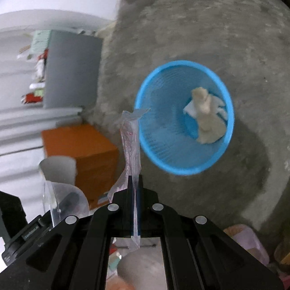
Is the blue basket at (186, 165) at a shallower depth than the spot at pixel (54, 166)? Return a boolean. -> true
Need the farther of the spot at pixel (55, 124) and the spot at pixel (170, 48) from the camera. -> My answer is the spot at pixel (55, 124).
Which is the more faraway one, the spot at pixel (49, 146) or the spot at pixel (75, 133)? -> The spot at pixel (75, 133) is the farther one.
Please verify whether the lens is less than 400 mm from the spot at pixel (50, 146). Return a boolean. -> false
